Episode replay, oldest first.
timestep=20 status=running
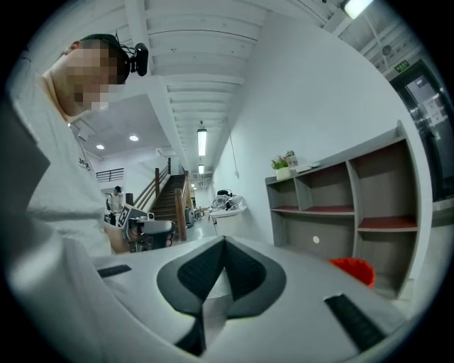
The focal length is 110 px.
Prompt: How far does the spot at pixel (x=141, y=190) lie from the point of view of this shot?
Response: About 284 cm.

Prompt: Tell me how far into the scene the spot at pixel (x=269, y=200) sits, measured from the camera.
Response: About 83 cm.

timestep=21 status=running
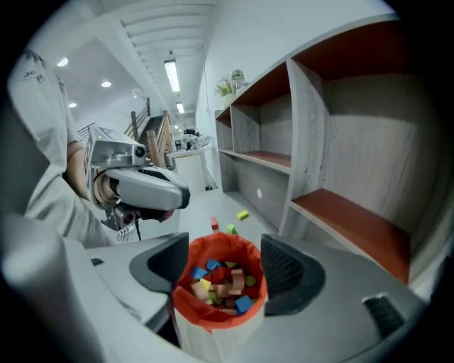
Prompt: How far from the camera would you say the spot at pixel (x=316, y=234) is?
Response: About 24 cm.

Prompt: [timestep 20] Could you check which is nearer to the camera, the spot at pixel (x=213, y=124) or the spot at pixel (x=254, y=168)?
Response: The spot at pixel (x=254, y=168).

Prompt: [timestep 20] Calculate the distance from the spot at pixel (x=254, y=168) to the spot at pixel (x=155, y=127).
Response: About 281 cm.

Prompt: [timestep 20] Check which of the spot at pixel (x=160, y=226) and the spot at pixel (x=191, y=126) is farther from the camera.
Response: The spot at pixel (x=191, y=126).

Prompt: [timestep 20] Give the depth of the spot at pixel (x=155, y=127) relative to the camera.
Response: About 239 cm.

